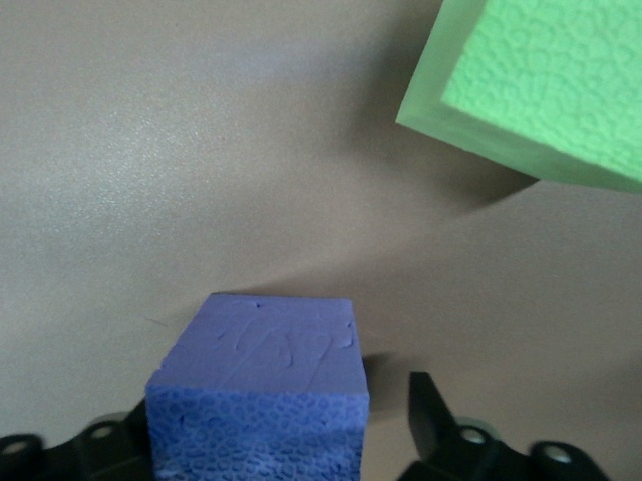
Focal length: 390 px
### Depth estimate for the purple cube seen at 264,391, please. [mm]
100 mm

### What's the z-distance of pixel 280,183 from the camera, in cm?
14.6 cm

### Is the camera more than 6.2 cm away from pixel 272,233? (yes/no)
Yes

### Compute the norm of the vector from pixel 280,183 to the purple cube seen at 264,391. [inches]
3.0 in

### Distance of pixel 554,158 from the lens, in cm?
9.5 cm

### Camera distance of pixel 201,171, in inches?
5.7 in

